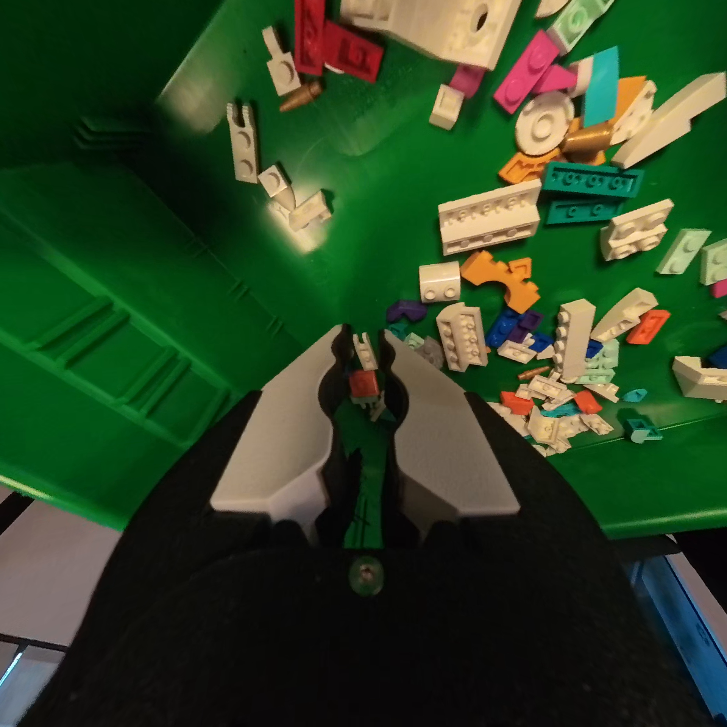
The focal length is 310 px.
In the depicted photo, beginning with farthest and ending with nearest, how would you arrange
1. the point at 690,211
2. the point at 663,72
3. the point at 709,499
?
the point at 709,499
the point at 690,211
the point at 663,72

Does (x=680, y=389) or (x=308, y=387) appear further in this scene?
(x=680, y=389)

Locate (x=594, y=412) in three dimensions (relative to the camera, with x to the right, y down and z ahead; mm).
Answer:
(123, 26, 162)

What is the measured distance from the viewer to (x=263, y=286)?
0.143 meters

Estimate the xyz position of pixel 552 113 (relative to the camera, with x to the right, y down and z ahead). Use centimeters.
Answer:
(5.7, -7.6, 9.3)

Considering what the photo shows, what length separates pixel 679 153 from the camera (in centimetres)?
9.8

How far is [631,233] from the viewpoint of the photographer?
0.105 m

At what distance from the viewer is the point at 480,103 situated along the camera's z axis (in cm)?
9.5

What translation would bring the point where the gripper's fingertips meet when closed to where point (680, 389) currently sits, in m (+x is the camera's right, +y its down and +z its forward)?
(0.165, 0.029, 0.007)

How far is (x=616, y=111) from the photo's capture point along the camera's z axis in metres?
0.091

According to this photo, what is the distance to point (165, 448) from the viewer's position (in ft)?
0.311

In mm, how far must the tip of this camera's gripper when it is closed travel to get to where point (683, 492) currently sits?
185

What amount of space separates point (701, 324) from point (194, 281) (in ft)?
0.716

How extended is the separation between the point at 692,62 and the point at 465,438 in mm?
123

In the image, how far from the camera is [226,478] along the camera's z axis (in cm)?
6.9

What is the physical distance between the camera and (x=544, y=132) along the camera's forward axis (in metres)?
0.096

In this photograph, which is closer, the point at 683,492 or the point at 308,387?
the point at 308,387

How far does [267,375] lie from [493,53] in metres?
0.127

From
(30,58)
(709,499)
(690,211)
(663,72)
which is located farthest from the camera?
(709,499)

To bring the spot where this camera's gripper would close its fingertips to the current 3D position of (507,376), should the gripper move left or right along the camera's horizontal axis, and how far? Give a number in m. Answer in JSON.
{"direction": "right", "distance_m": 0.077}

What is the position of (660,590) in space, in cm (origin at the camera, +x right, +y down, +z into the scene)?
(184.4, 140.6, 189.3)

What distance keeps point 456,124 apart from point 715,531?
421 mm

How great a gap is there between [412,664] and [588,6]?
0.483ft

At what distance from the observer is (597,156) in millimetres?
98

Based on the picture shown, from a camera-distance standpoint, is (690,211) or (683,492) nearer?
(690,211)

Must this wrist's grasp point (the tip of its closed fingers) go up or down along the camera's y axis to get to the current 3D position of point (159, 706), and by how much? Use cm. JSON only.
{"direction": "down", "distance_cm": 5.7}

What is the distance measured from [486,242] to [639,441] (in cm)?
15.8
